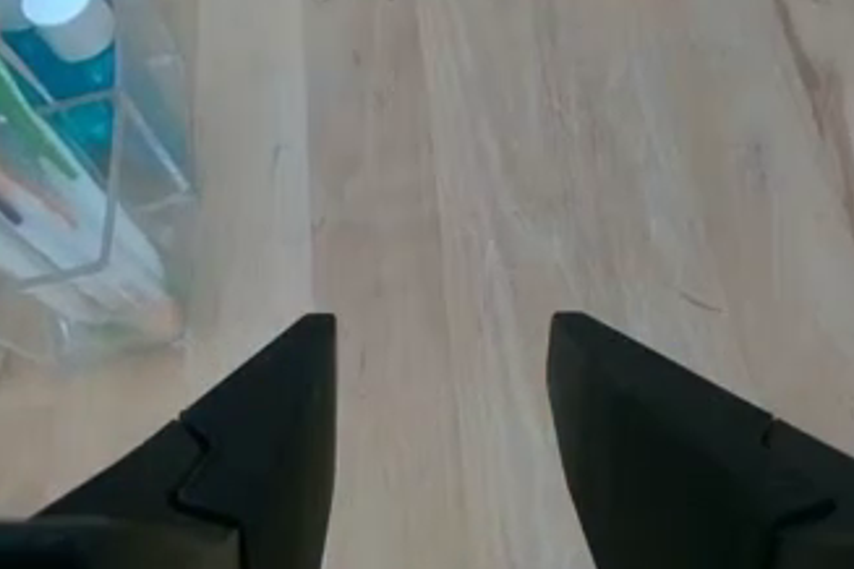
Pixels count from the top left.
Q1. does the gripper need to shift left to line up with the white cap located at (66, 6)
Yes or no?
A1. Yes.

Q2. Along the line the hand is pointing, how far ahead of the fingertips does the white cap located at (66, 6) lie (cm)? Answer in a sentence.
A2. Along the tool axis, the white cap located at (66, 6) sits beyond the tool tip by 16.1 cm.

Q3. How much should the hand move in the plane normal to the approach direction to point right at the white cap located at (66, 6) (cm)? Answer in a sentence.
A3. The sideways and vertical offset from the gripper's axis to the white cap located at (66, 6) is 9.9 cm left and 2.2 cm up.

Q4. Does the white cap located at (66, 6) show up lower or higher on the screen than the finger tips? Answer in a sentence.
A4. In the picture, the white cap located at (66, 6) appears higher than the finger tips.

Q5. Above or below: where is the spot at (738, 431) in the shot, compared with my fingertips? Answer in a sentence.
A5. In the shot, the spot at (738, 431) is below the fingertips.

